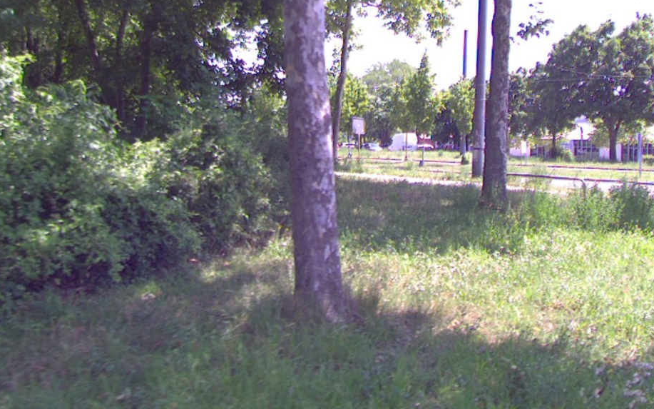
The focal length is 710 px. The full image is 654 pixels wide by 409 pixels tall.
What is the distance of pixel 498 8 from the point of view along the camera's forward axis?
1349cm

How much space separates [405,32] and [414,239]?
23.1m

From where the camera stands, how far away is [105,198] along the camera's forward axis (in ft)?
21.8

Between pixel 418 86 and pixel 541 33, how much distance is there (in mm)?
27242

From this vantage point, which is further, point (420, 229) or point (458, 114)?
point (458, 114)

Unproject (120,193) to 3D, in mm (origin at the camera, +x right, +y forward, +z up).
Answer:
(-1948, 6615, 103)

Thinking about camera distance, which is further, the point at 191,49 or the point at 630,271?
the point at 191,49

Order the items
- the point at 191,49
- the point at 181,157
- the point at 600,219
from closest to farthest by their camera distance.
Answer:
1. the point at 181,157
2. the point at 600,219
3. the point at 191,49

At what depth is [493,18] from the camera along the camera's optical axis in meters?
13.6

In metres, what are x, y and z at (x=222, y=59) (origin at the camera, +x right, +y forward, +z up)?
(-5.43, 36.12, 7.23)

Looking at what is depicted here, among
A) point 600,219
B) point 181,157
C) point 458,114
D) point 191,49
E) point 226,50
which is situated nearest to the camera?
point 181,157

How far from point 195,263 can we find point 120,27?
610 inches

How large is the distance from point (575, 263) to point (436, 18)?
2370 centimetres

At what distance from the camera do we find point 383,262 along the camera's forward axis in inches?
309

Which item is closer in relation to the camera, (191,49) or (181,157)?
(181,157)

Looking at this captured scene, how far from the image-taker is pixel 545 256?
8.41 meters

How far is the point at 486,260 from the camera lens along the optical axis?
26.5 feet

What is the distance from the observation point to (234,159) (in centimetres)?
848

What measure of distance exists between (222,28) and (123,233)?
30.2m

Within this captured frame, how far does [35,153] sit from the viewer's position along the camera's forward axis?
20.3 feet

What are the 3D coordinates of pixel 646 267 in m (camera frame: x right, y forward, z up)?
(3.13, 7.09, -0.58)

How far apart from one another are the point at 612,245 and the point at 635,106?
52733mm

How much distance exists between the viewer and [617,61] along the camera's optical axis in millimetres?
56624
